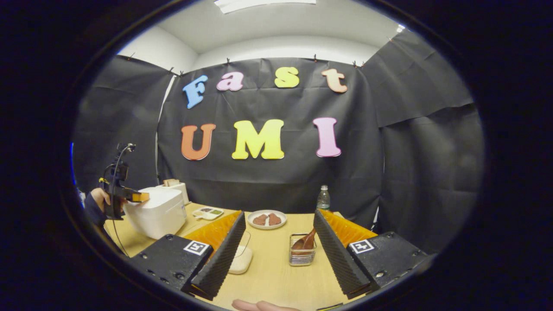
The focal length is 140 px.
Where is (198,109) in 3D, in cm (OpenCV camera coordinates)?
(-62.6, -44.2, 89.9)

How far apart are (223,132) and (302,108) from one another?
587 millimetres

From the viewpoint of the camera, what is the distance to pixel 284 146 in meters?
0.886

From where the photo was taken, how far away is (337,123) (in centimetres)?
84.7

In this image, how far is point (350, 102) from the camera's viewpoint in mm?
838

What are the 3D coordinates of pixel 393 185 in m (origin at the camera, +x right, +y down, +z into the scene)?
(0.754, 0.203, 0.648)

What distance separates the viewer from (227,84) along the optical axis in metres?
0.930

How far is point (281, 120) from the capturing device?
2.982ft

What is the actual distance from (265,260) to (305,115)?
36.60 inches

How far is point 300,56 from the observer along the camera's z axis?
3.056 feet

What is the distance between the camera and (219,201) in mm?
891

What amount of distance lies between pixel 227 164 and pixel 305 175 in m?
0.520

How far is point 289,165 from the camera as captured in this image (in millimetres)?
871

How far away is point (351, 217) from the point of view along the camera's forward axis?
0.821 m

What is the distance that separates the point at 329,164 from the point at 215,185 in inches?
31.18

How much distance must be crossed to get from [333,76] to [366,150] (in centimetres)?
72.5

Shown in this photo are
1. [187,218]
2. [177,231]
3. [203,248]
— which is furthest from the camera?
[187,218]

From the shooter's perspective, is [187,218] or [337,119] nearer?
[187,218]

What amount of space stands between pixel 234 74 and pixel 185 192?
111.0cm

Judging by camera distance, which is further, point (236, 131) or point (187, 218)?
point (236, 131)

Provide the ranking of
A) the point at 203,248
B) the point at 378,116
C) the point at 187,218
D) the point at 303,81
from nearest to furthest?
1. the point at 203,248
2. the point at 187,218
3. the point at 378,116
4. the point at 303,81

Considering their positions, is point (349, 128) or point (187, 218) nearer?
point (187, 218)

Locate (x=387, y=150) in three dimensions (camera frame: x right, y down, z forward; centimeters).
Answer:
(75.2, -6.4, 72.3)
